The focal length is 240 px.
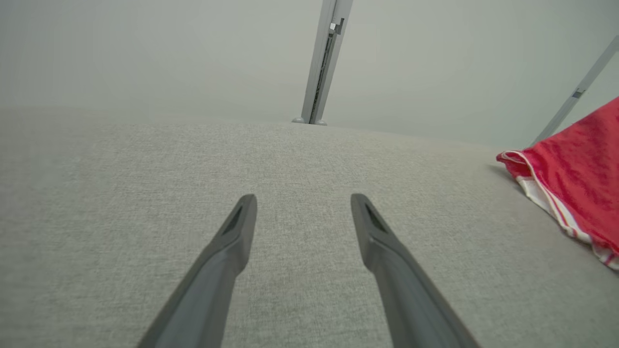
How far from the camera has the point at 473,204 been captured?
0.260 metres

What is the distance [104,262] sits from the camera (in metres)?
0.137

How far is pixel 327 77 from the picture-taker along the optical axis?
26.03 inches

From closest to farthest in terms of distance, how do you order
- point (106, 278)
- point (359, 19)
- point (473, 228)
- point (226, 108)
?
point (106, 278)
point (473, 228)
point (359, 19)
point (226, 108)

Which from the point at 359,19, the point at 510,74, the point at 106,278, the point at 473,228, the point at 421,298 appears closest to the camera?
the point at 421,298

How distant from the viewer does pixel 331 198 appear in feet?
0.724

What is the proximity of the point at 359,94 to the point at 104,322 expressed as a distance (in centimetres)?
73.4

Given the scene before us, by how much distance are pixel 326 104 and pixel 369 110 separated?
14.6 cm

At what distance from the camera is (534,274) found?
0.646ft

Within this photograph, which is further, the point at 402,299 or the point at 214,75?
the point at 214,75

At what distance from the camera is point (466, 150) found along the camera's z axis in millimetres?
414

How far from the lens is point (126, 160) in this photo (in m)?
0.214

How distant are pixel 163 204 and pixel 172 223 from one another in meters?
0.022

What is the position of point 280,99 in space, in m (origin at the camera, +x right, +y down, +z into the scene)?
(-0.080, -0.244, 0.673)

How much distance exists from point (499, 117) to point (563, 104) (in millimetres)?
301

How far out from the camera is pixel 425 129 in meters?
0.837

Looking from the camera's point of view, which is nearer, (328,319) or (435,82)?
(328,319)

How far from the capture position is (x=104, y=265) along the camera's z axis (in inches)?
5.33

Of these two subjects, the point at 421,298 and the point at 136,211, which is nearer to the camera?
the point at 421,298

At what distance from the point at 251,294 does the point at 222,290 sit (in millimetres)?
79

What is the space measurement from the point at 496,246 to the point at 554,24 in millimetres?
923

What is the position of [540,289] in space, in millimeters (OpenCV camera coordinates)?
(192, 87, 185)

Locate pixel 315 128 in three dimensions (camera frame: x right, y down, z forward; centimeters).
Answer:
(0.9, -8.6, 36.2)
